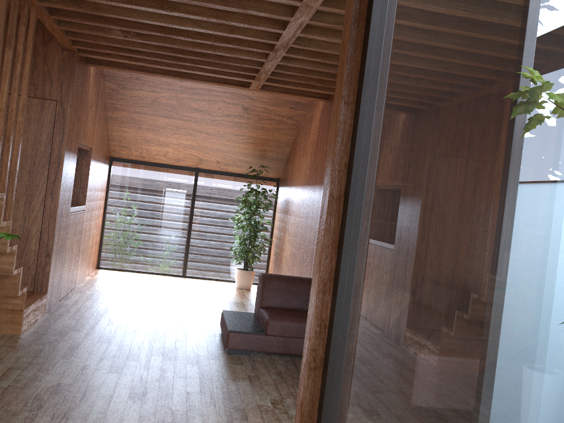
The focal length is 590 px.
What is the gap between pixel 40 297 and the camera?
487cm

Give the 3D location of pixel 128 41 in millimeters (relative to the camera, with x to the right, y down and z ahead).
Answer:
(-1222, -1351, 4627)

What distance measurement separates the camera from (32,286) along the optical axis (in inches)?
199

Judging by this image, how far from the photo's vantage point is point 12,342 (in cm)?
412

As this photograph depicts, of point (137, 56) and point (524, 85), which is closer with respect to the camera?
point (524, 85)

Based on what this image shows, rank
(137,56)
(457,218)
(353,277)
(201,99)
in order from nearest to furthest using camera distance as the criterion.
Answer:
(457,218), (353,277), (137,56), (201,99)

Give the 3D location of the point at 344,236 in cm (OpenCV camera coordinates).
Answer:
(21, 8, 201)

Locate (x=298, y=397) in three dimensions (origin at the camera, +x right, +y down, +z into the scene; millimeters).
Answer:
(60, 676, 2145)

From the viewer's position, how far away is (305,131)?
6956 millimetres

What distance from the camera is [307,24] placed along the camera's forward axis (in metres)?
3.73

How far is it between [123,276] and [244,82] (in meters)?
3.33

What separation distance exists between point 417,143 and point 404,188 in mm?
129

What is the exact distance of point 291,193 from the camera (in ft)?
24.0

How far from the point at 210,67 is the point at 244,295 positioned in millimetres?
3321

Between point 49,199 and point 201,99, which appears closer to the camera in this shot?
point 49,199

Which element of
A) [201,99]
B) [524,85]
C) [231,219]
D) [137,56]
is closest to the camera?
[524,85]

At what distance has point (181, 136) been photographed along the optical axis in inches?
299

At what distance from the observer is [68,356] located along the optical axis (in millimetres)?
3957

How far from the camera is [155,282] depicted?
24.6 feet

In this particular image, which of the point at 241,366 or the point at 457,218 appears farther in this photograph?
the point at 241,366

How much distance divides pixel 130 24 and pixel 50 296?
2573mm

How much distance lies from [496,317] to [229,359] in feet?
11.6

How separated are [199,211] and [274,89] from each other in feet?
9.73
